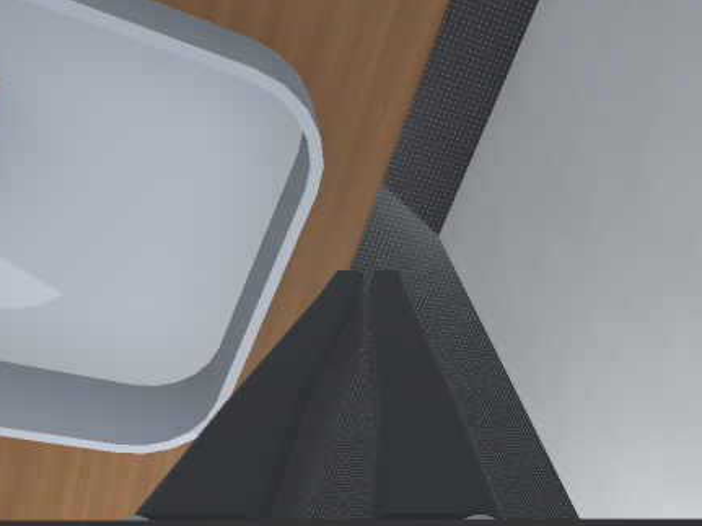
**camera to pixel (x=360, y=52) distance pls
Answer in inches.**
9.9 in

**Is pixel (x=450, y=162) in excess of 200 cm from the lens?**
no

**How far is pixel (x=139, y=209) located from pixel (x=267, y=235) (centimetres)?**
5.2 cm

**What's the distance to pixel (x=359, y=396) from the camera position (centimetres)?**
120.9 cm

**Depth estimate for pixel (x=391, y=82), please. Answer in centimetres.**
26.0 cm

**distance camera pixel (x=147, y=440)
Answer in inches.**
11.5 in

